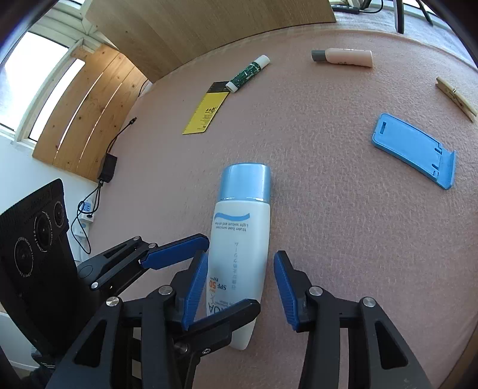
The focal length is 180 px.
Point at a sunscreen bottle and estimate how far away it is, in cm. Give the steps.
Position in the image: (239, 254)
Edges: (210, 237), (268, 242)
Apparent span = √((268 − 210)² + (242 − 237)²) = 58 px
Real span ≈ 4.1 cm
Distance = focal length × real span ÷ apparent span = 180 × 4.1 ÷ 58 = 12.7 cm
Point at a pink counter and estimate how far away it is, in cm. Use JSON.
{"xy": [344, 224], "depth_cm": 11.2}
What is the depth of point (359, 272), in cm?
9.8
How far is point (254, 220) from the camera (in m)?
0.122
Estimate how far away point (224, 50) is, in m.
0.274
